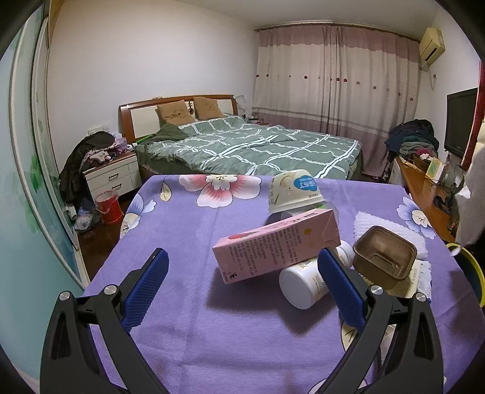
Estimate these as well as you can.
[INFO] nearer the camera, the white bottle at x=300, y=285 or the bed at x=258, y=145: The white bottle.
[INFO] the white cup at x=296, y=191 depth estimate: 24.1 cm.
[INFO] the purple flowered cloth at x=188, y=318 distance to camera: 15.1 cm.
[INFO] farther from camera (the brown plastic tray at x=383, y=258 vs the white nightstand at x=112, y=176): The white nightstand.
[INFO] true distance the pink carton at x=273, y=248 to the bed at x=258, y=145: 130.1 cm.
